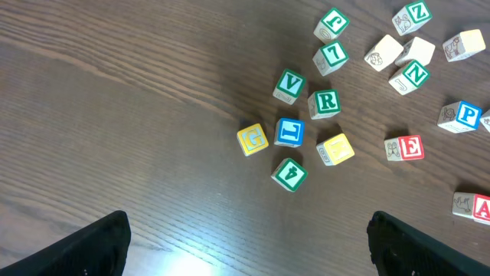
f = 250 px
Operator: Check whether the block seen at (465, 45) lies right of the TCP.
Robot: yes
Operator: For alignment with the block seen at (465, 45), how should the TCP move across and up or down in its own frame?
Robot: Move the gripper 29.5 centimetres right and 3.9 centimetres up.
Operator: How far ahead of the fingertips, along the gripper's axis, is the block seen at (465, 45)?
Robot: Around 28.4 centimetres forward.
